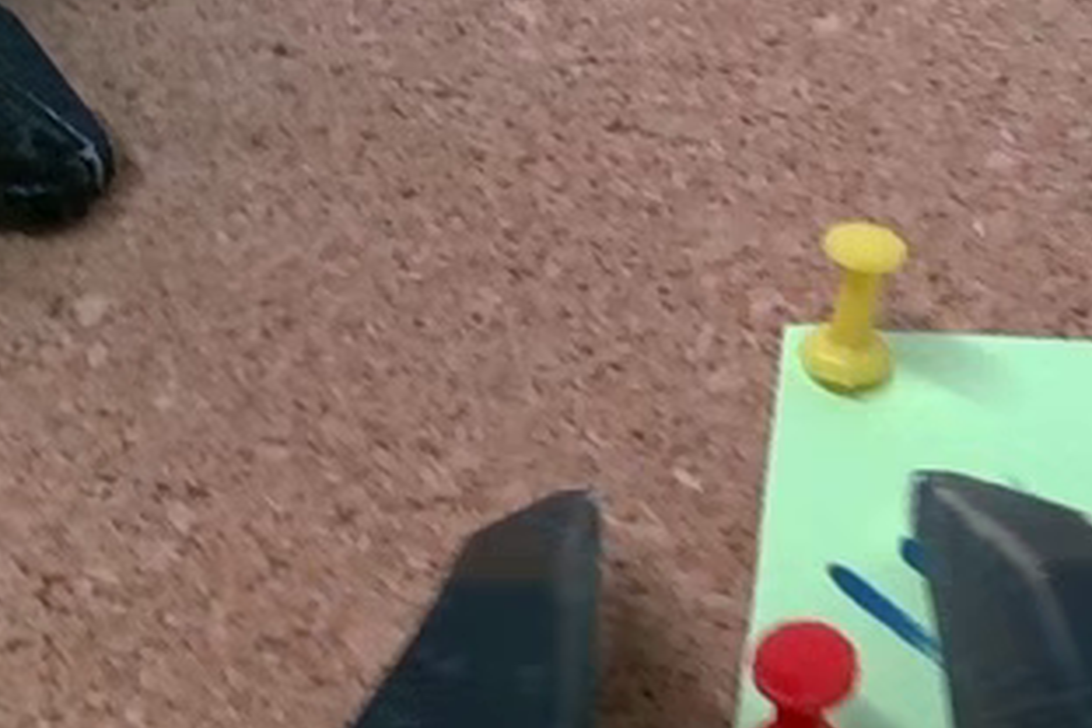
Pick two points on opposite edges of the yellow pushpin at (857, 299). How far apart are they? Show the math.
True size: about 1.5 cm
Edge pixels: (844, 391), (869, 221)
Apparent size = sqrt((869 - 844)^2 + (391 - 221)^2) = 172 px
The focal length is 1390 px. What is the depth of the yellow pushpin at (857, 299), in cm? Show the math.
Distance = focal length * true size / apparent size = 1390 * 1.5 / 172 = 12.1 cm
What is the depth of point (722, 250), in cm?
13.3
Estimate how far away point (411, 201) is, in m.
0.14
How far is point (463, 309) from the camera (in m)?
0.13
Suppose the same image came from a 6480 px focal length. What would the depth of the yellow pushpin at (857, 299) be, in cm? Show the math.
Distance = focal length * true size / apparent size = 6480 * 1.5 / 172 = 56.5 cm
